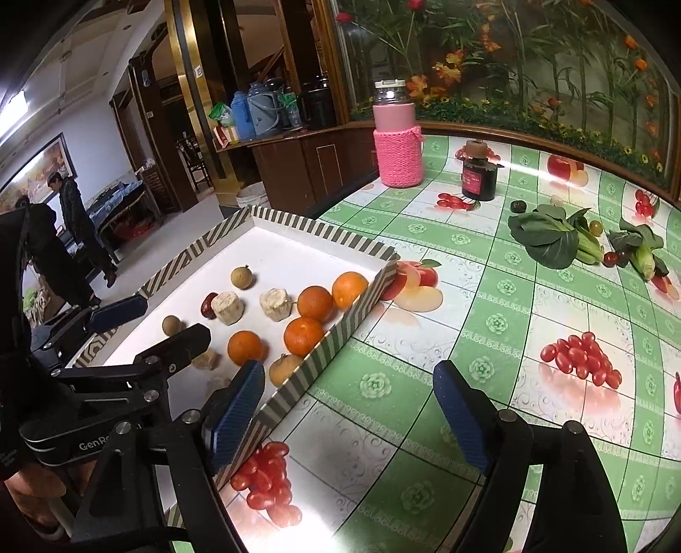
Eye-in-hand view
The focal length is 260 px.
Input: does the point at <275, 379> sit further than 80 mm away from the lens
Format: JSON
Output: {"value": true}
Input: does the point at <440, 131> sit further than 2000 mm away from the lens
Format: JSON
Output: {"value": false}
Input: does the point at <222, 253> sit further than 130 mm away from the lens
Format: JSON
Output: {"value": true}
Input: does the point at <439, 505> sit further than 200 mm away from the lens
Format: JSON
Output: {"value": false}
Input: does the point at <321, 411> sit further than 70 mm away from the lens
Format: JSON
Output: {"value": true}
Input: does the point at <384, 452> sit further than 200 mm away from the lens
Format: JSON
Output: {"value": false}
